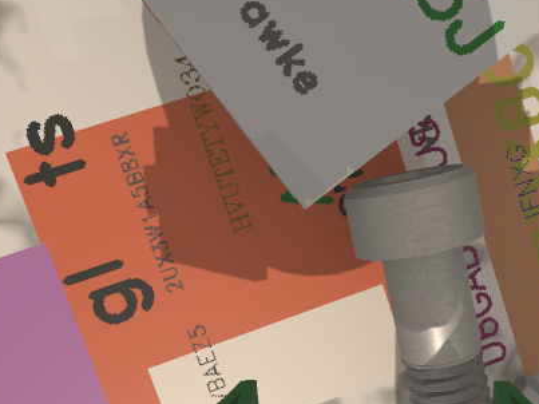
1. Compute the x-y correction (end-effector frame, no approach) needed to point the gripper at the bolt.
Move 1.2 centimeters right and 1.3 centimeters up.
2. At what distance from the camera does the bolt appear?
15.1 centimeters or so.
3. Is the surface at (189, 216) left or right of the gripper, and by how much?
Roughly 4.5 centimeters left.
4. Are you pointing at the surface at (372, 365) closely enough that the miss is under 4 centimeters?
Yep.
5. Advance the TCP 6.4 centimeters along its approach direction: would it remain short of the surface at (372, 365)?
Nope.
6. In the tool frame, what's the up-or-down component of the offset to the surface at (189, 216) from the tool axis?
Target offset 2.2 centimeters up.
7. How far does the hand have to reach forward to get level with the surface at (189, 216)?
Something like 4.0 centimeters.
